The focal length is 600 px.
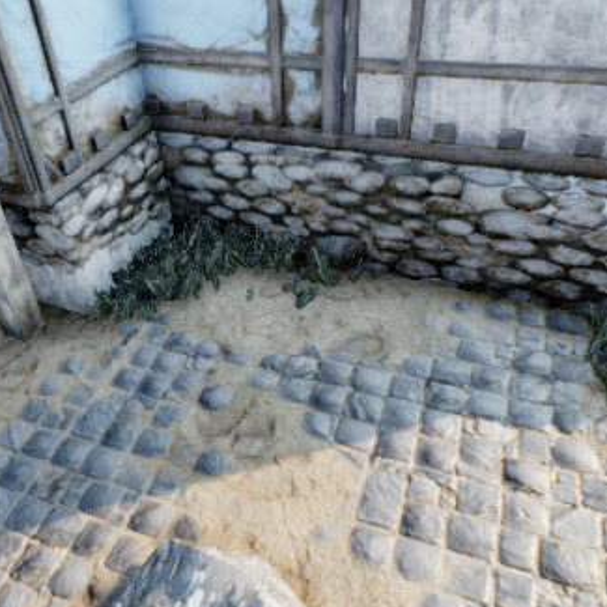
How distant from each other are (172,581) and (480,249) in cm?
334

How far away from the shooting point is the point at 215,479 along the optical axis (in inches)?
146

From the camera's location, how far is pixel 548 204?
14.8ft

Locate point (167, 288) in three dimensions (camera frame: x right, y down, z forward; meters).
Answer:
(-1.19, -0.12, 4.99)

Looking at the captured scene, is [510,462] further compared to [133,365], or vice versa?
[133,365]

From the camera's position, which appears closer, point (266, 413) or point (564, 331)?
point (266, 413)

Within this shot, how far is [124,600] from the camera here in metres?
2.95

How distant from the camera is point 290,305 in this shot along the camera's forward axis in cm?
504

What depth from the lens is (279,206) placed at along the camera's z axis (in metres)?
5.31

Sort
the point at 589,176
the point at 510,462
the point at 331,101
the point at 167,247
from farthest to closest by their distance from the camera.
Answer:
the point at 167,247, the point at 331,101, the point at 589,176, the point at 510,462

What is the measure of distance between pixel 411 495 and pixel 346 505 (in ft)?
1.27

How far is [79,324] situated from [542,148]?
148 inches

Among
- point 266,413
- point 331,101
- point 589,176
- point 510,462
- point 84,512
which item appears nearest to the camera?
point 84,512

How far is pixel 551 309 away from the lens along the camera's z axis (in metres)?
4.97

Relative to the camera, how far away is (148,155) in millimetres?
5283

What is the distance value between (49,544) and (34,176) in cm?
263

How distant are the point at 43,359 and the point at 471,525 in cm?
328

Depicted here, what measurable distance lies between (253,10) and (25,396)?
3.39 m

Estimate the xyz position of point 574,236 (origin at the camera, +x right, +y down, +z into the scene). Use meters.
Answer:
(1.83, -0.46, 4.59)

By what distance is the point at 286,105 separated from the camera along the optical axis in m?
4.95

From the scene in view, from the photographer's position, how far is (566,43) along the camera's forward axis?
13.4ft

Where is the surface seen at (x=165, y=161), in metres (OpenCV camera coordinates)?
(-1.31, -1.31, 5.45)

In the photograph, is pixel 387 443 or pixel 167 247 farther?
pixel 167 247
